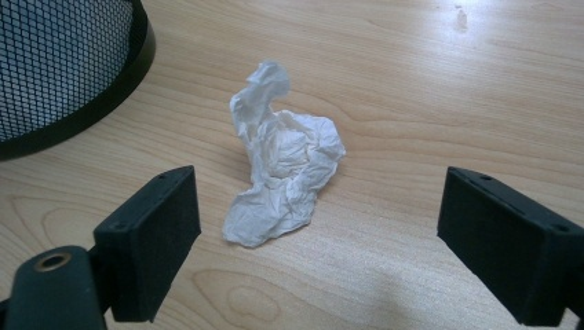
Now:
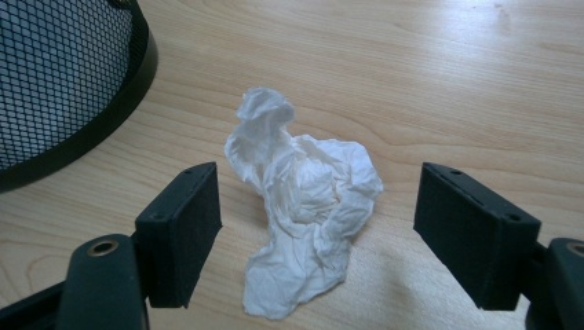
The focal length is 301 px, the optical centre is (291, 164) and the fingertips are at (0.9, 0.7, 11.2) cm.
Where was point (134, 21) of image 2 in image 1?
[134, 13]
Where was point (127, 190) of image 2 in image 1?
[128, 156]
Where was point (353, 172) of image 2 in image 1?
[321, 138]
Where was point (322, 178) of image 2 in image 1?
[297, 140]
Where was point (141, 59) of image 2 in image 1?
[140, 46]
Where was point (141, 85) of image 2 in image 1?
[140, 69]
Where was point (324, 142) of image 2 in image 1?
[300, 116]
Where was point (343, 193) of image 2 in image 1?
[312, 154]
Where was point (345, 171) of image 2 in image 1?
[315, 137]
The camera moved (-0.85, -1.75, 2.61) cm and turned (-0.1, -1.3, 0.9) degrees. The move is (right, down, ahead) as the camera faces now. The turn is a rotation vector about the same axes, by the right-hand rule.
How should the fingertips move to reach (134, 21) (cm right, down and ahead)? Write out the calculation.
In image 1: (134, 13)
Lens distortion: small
Without the rotation = (134, 13) rotated by (0.1, 1.3, -0.9) degrees = (140, 16)
Shift in x = 140 − 134 = 6 px, too small to triangulate
Depth ≈ 20.2 cm
Right of the camera ≈ -10.7 cm
Down from the camera ≈ -9.8 cm
From the fingertips = (right, down, depth) − fingertips = (-10.7, -9.8, 20.2) − (0.9, 0.7, 11.2) = (-11.6, -10.5, 9.0) cm
If I closed now, would that point be between the fingertips? no
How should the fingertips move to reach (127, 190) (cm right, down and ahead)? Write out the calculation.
In image 1: (128, 156)
Lens distortion: small
Without the rotation = (128, 156) rotated by (0.1, 1.3, -0.9) degrees = (137, 158)
Shift in y = 158 − 190 = -32 px
Pixels from centre = 158 − 164 = -6 px
Depth = (focal length × move down − pixels from centre × move ahead) / shift = (301 × (-1.75) − (-6) × 2.61) / (-32) = (-526.75 − (-15.66)) / (-32) = -511.09 / (-32) = 16.0 cm
Right of the camera = (x − centre x) × depth / focal length = (127 − 291) × 16.0 / 301 = -8.7 cm
Down from the camera = (y − centre y) × depth / focal length = (190 − 164) × 16.0 / 301 = 1.4 cm
From the fingertips = (right, down, depth) − fingertips = (-8.7, 1.4, 16.0) − (0.9, 0.7, 11.2) = (-9.6, 0.7, 4.8) cm
If I closed now, would that point be between the fingertips? no
